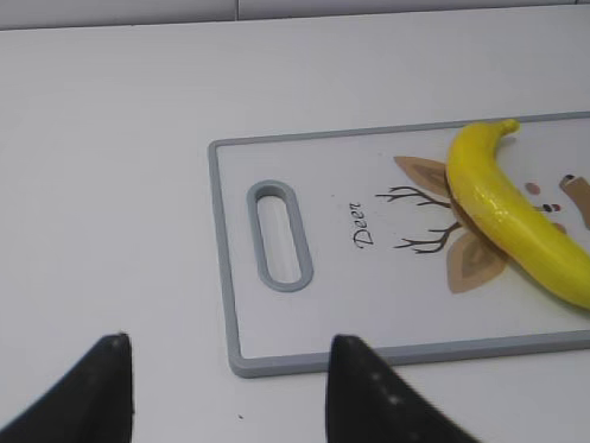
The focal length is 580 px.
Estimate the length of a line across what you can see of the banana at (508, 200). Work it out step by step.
Physical span ≈ 15.8 cm
Opposite edges: (467, 126), (563, 299)
Span in pixels = sqrt((563 - 467)^2 + (299 - 126)^2) = 198 px
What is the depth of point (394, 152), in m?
0.51
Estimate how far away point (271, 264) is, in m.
0.44
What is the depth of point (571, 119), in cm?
53.2
